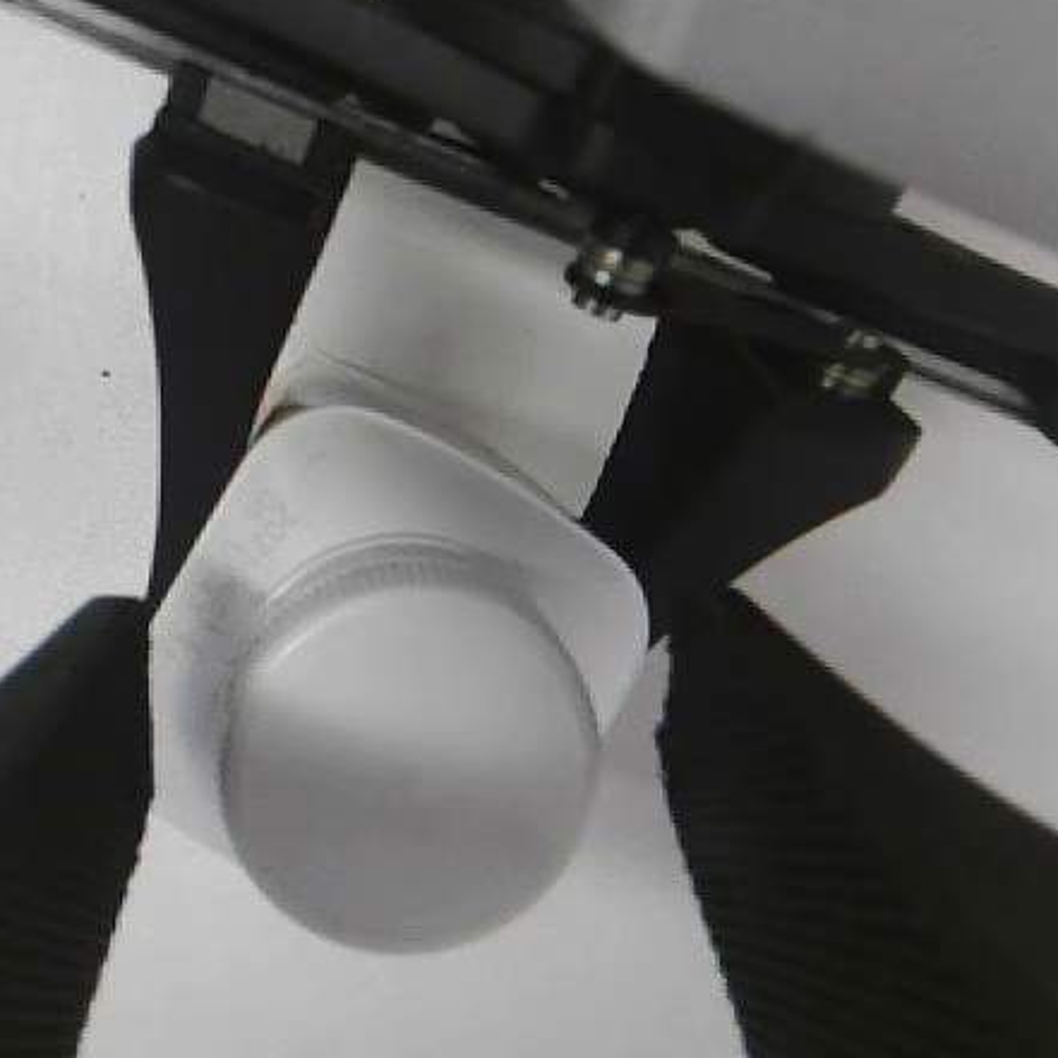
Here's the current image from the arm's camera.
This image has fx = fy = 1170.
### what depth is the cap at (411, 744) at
4 inches

